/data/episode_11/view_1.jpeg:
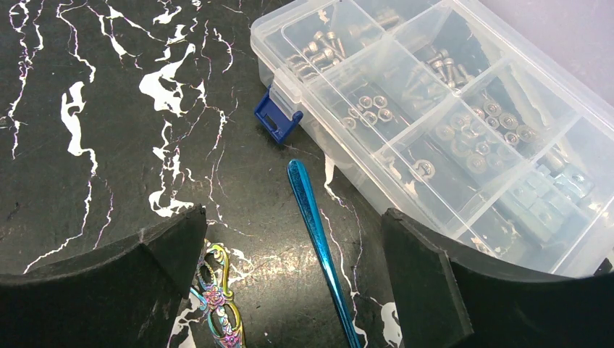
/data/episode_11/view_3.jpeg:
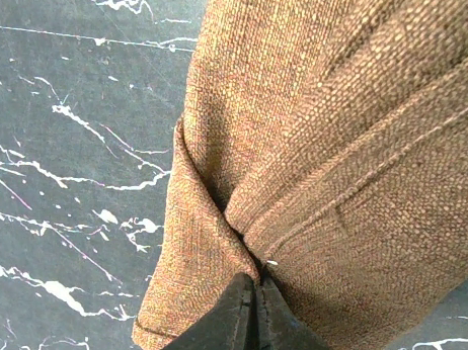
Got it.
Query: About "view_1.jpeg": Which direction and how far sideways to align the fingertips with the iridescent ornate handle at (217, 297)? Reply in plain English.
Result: To line the gripper up with the iridescent ornate handle at (217, 297), it needs to move 4 centimetres left.
